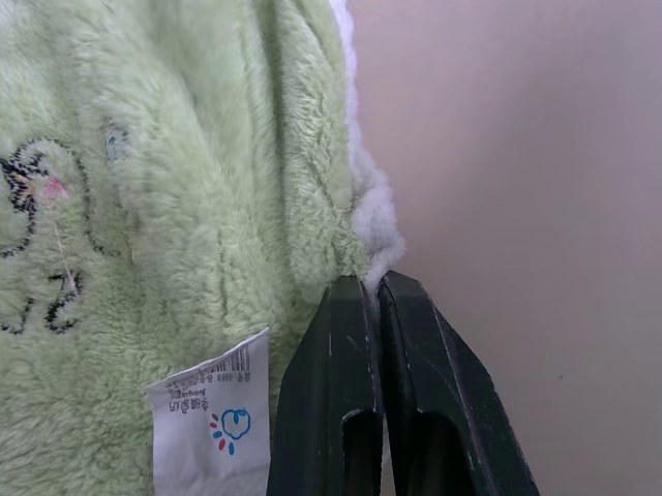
Find the depth of the small white label at column 211, row 424. -> 9 cm
How much farther than the surface at column 506, row 434 is the surface at column 89, row 135 from the camera? -> 3 cm
What depth would a depth sensor at the camera report for the surface at column 93, row 451? -> 9 cm
What's the camera's distance to the surface at column 171, row 112? -> 9 cm
Let me check the distance from the surface at column 361, row 313 to the small white label at column 211, row 424. -> 4 cm
How far away from the viewer does the surface at column 290, row 370 sit? -> 7 cm
How far does the camera sit from the surface at column 361, row 313? -> 7 cm
